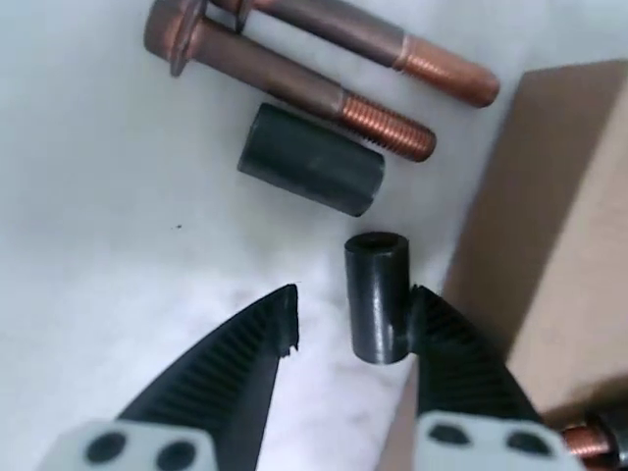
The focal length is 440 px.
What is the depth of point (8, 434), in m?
0.153
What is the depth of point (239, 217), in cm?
14.0
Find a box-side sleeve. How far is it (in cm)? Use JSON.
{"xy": [377, 309], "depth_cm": 13.8}
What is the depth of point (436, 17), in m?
0.129
